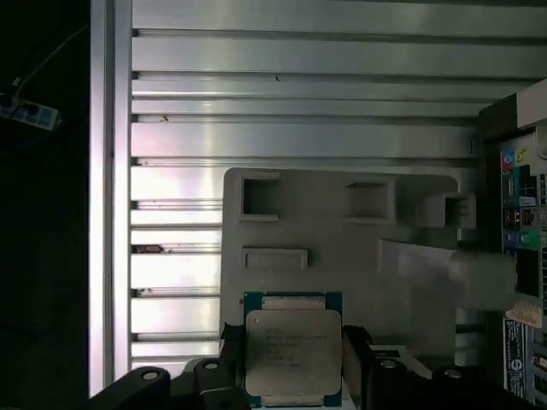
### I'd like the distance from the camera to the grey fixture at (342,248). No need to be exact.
31 centimetres

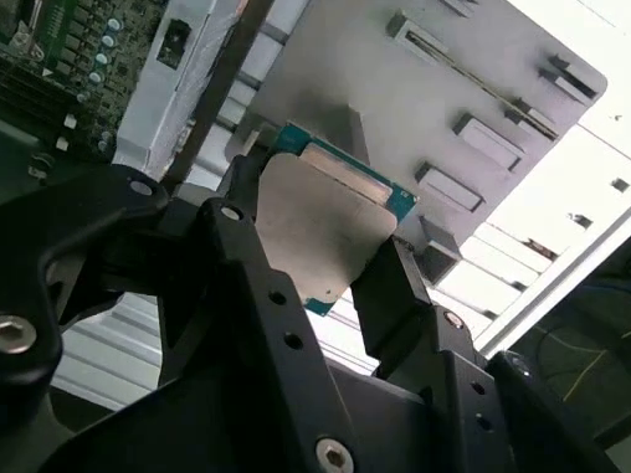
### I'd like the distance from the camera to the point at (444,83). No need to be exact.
37 centimetres

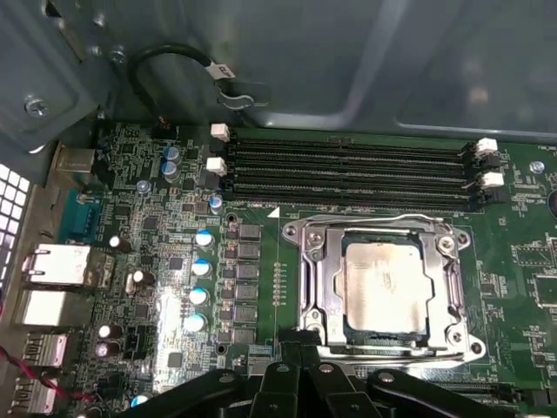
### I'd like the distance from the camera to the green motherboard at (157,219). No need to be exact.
19 centimetres

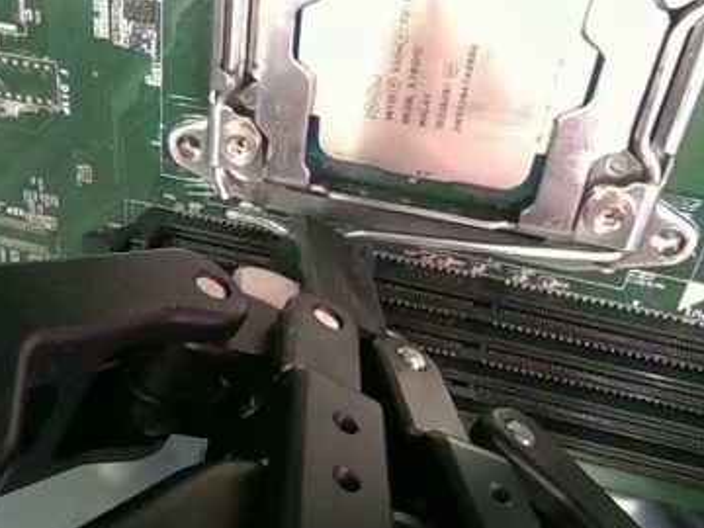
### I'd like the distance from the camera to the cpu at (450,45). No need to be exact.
13 centimetres

